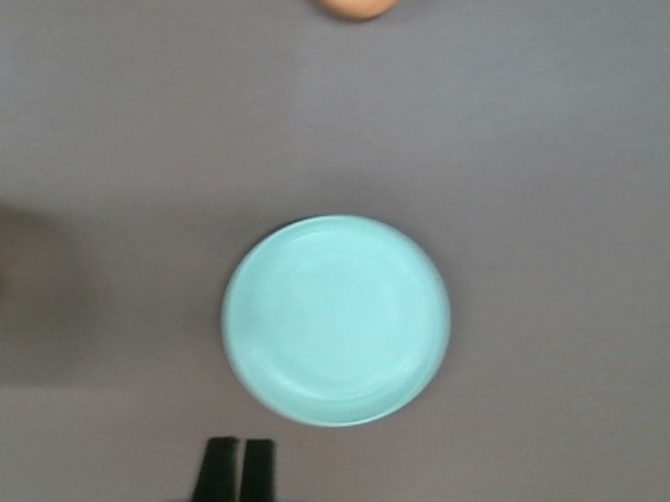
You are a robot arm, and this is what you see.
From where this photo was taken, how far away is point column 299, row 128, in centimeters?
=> about 56.4cm
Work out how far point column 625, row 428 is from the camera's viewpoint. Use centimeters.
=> about 62.1cm
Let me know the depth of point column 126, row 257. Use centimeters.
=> about 58.3cm
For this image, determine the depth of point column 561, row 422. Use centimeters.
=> about 61.9cm
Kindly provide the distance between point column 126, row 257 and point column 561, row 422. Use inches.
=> about 17.6in
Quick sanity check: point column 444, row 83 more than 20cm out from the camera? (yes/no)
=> yes
